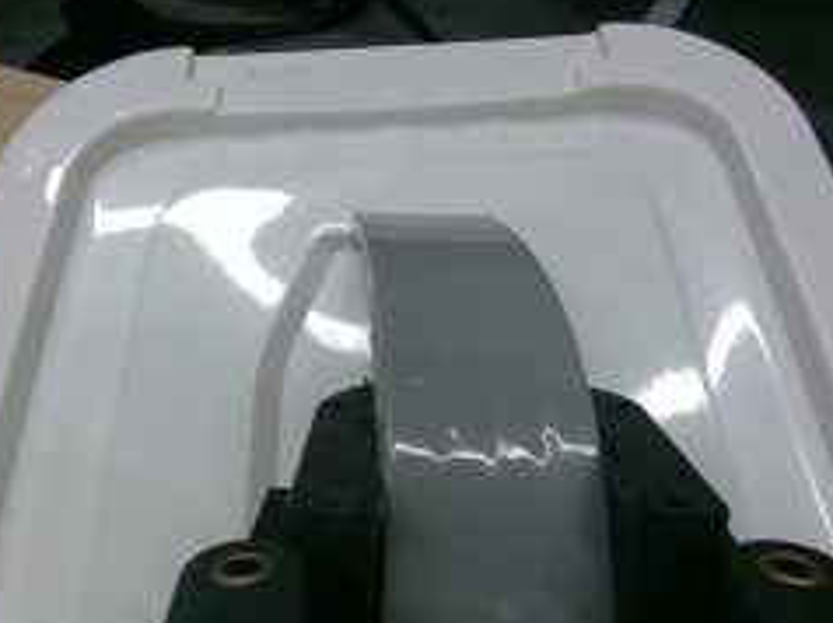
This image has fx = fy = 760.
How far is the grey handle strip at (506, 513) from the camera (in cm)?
8.6
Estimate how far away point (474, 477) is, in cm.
8.5
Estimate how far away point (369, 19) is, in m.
1.739
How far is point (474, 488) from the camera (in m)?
0.085
